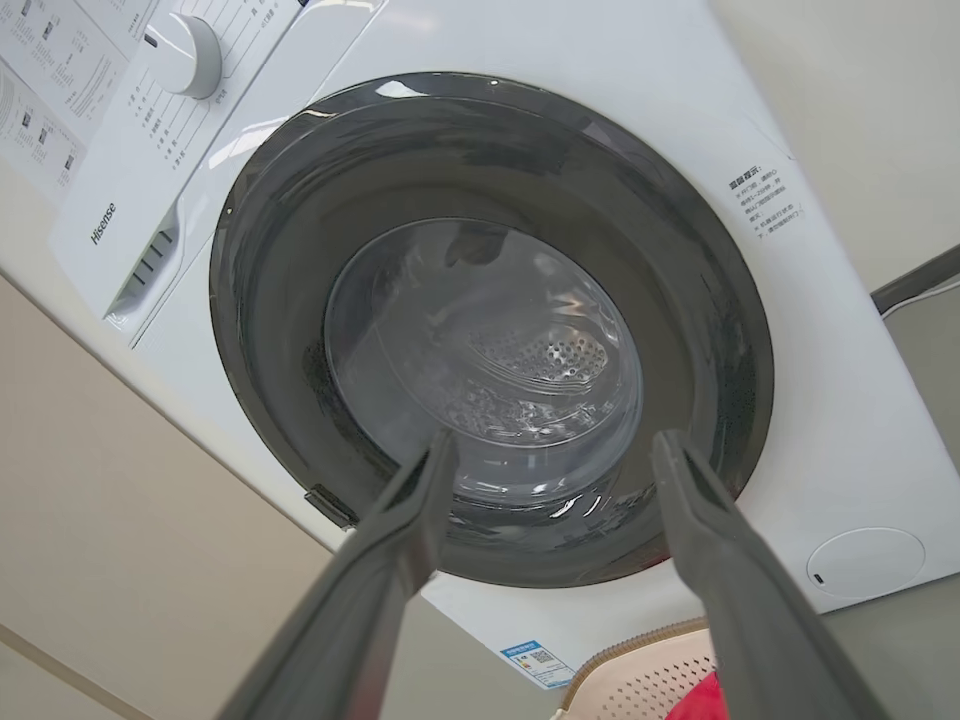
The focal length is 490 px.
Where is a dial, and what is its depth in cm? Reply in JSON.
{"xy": [182, 46], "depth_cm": 31.9}
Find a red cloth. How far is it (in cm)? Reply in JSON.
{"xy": [702, 696], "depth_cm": 47.6}
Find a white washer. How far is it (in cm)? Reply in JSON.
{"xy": [586, 106], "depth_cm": 30.8}
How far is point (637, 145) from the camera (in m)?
0.30
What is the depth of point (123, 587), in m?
0.87
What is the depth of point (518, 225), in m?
0.34
